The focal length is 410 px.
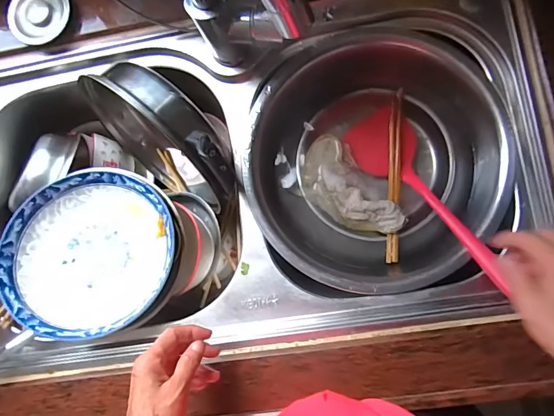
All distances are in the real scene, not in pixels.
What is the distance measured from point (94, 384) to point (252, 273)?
23.2 cm

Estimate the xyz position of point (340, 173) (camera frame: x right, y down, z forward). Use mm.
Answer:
(87, -47, 553)

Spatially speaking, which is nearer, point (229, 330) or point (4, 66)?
point (229, 330)

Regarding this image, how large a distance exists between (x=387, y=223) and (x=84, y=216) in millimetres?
401

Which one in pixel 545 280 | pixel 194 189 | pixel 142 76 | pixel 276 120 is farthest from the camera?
pixel 194 189

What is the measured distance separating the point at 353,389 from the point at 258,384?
0.11m

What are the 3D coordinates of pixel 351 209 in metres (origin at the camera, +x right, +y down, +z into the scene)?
(0.099, 0.003, 0.535)

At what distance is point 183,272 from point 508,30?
1.613 feet

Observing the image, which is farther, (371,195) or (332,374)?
(371,195)

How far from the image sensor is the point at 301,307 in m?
0.48

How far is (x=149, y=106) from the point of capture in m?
0.46

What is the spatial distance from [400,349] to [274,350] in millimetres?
141

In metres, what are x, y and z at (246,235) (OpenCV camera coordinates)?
(-0.038, 0.034, 0.502)

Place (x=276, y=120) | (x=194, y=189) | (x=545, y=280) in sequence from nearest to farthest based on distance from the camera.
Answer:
(x=545, y=280) → (x=276, y=120) → (x=194, y=189)

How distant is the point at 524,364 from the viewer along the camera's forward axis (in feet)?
1.33

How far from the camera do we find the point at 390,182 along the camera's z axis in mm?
541

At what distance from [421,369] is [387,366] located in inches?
1.49

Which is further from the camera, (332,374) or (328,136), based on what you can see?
(328,136)

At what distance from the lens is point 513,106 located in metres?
0.46

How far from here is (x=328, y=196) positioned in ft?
1.78

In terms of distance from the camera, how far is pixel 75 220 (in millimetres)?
545

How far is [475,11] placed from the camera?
0.48m

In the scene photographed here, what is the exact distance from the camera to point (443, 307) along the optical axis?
1.466ft
